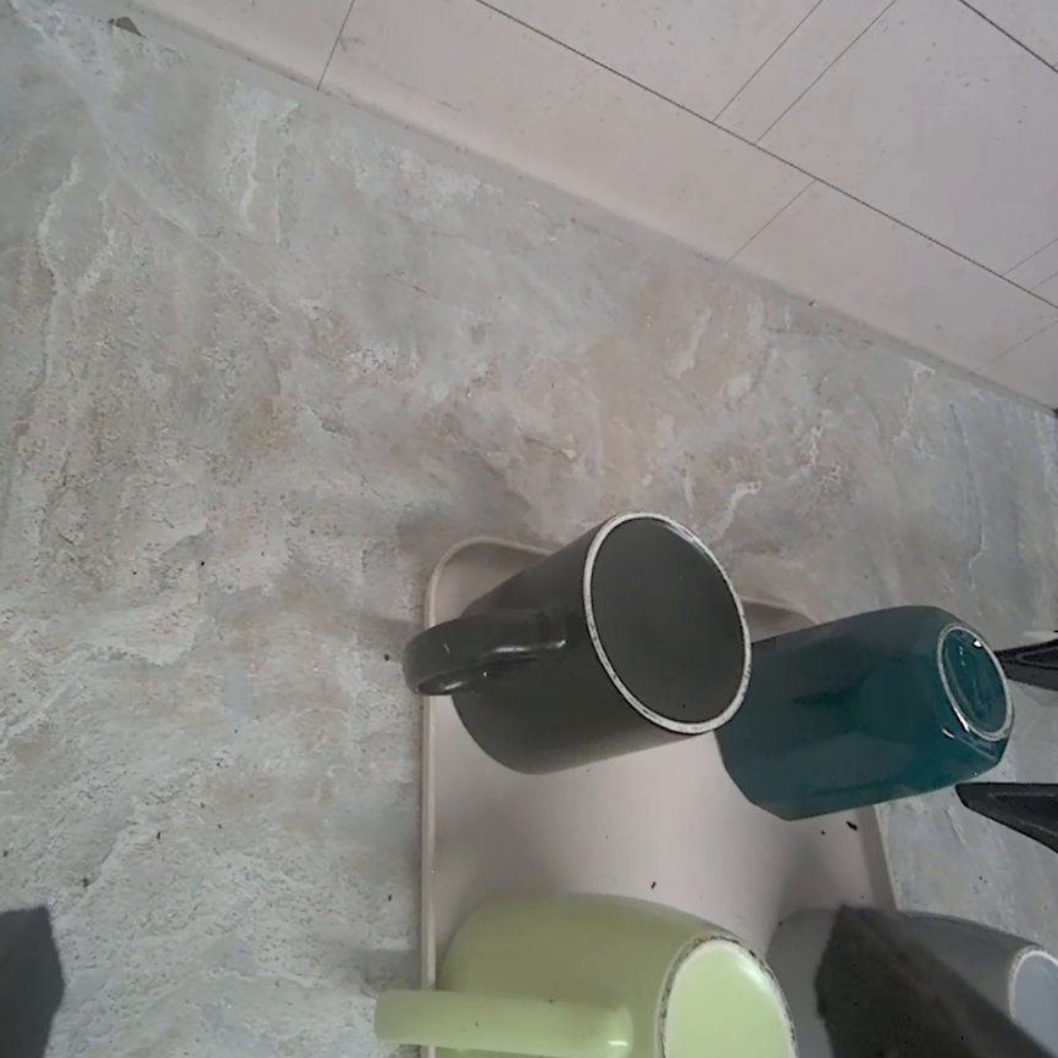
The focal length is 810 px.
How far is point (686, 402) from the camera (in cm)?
51.6
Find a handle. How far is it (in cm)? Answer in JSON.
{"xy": [419, 1017], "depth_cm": 25.8}
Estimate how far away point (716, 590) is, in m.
0.320
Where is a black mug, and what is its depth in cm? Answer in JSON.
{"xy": [590, 665], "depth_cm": 28.1}
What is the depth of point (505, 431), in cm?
43.5
